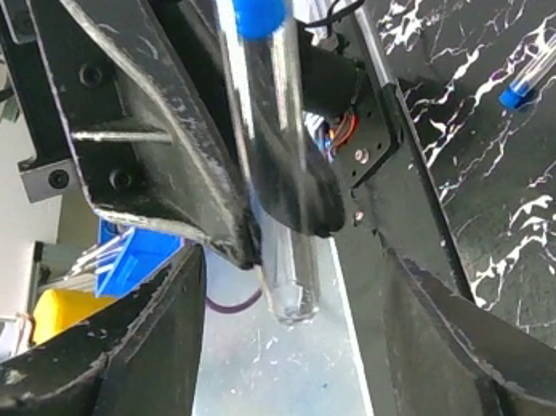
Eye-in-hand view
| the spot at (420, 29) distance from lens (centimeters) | 54 |
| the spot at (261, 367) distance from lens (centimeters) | 67 |
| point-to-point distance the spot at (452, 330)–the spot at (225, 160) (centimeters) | 6 |
